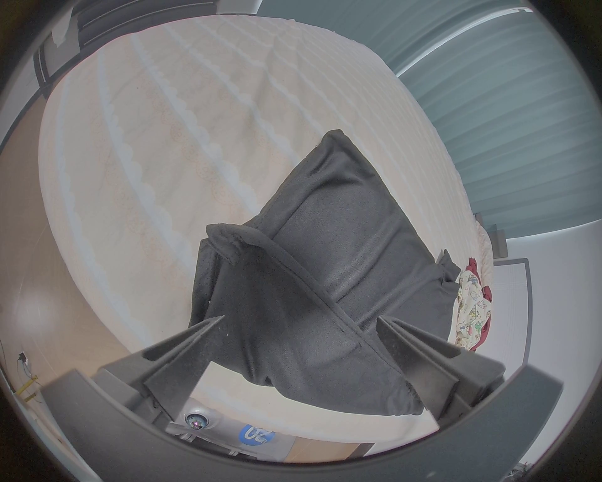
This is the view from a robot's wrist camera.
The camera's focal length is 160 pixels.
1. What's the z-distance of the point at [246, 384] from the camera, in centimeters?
12.1 centimeters
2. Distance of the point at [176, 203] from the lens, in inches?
4.8 inches
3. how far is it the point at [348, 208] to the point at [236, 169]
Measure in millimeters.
141 millimeters
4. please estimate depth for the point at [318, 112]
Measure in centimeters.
21.8 centimeters
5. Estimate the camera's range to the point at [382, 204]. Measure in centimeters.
24.0 centimeters
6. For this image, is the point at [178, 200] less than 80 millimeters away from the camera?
No
